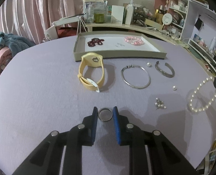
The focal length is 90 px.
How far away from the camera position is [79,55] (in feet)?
0.670

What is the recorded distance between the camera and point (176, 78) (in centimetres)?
20.6

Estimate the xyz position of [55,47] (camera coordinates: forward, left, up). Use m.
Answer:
(0.283, 0.207, 0.160)

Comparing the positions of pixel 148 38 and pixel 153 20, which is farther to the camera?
pixel 153 20

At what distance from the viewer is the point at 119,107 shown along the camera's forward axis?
0.144 metres

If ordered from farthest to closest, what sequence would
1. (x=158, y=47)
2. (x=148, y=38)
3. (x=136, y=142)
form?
(x=148, y=38), (x=158, y=47), (x=136, y=142)

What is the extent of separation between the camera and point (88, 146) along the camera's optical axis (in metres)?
0.101

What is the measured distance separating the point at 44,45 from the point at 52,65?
23.9 centimetres

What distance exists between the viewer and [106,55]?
21.9 centimetres

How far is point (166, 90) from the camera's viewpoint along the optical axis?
0.568 ft

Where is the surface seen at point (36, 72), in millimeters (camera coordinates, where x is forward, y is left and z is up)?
(189, 202, 42)

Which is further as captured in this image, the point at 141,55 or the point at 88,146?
the point at 141,55

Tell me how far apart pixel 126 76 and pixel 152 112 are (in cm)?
9.4

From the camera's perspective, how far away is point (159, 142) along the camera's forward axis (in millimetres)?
54

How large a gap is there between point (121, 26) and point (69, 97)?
73.1cm

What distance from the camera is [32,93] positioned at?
147 mm

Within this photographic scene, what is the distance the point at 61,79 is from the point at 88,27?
598 millimetres

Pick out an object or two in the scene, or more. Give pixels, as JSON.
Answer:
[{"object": "pearl bracelet", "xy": [202, 94]}]
